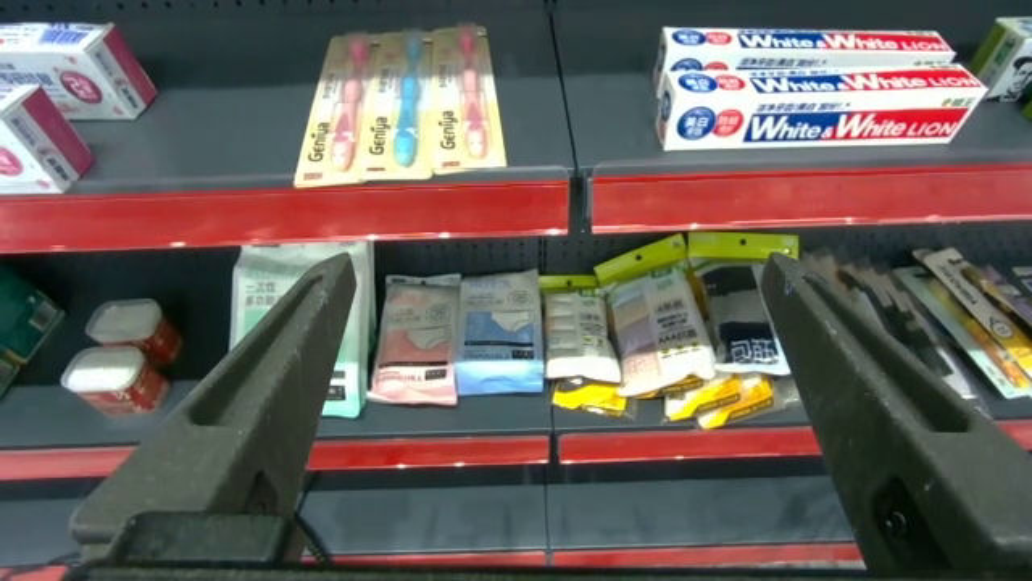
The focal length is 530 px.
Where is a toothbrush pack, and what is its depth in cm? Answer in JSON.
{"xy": [468, 128], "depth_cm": 39.9}
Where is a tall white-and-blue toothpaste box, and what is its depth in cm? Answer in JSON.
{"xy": [500, 363], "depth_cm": 69.1}
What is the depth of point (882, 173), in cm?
36.8
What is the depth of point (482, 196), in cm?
36.2
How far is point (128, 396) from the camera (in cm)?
69.1
